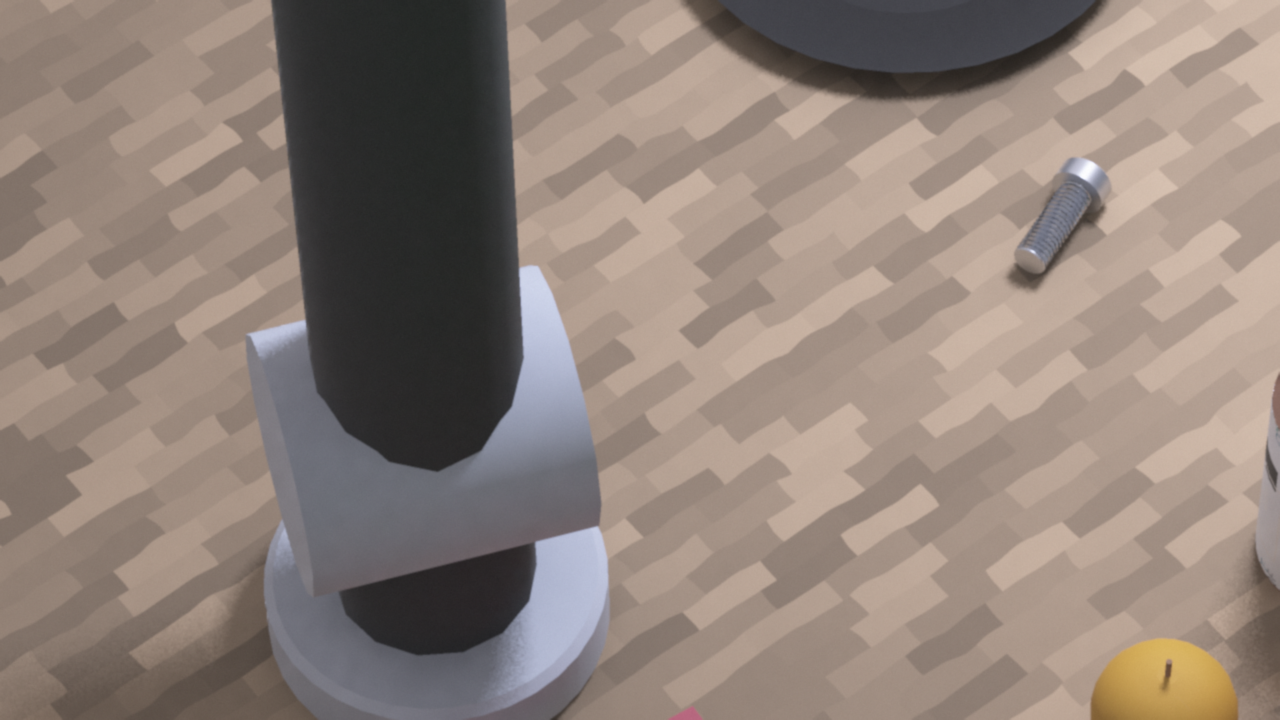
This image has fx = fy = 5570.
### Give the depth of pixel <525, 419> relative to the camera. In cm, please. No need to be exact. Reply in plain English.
The camera is 219 cm from pixel <525, 419>.

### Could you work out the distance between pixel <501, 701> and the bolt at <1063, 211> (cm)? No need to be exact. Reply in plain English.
My estimate is 36 cm.

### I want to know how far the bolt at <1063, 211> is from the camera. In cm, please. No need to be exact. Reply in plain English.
Its depth is about 245 cm.

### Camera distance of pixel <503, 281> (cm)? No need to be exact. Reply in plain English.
I'd estimate 212 cm.

